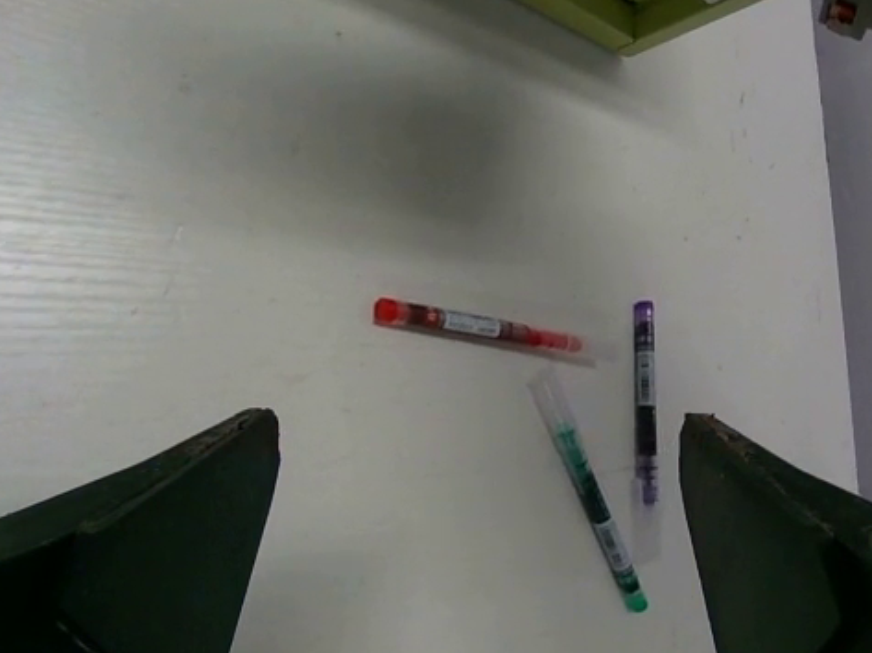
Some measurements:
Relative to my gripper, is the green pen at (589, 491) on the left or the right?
right
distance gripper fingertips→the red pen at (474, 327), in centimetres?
15.8 cm
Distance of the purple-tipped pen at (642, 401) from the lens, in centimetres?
39.6 cm
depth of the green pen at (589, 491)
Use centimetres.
35.5 cm
